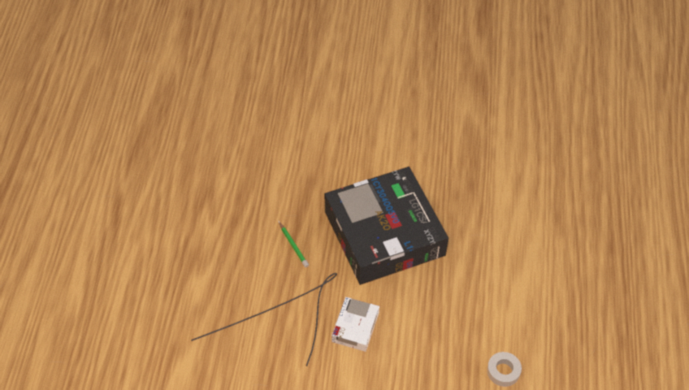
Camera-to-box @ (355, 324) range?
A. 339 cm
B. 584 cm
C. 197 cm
C

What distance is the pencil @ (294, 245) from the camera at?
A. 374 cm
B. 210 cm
B

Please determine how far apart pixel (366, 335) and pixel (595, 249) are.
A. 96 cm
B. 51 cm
B

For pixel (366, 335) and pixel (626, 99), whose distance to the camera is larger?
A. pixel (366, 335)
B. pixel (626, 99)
B

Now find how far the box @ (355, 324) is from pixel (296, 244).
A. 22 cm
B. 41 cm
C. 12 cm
A

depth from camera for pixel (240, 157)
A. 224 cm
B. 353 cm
A

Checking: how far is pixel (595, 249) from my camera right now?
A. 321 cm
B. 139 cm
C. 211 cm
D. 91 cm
C

